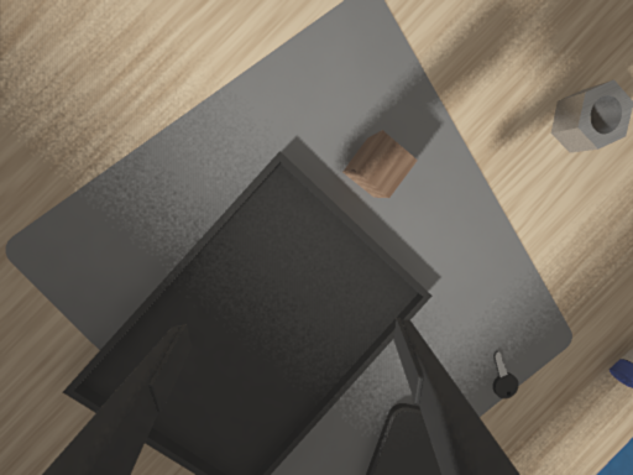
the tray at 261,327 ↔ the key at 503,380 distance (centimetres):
19
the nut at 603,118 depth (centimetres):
22
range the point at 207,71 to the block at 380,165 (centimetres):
12
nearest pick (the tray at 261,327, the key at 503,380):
tray
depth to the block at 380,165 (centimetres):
18
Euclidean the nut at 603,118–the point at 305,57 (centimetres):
21
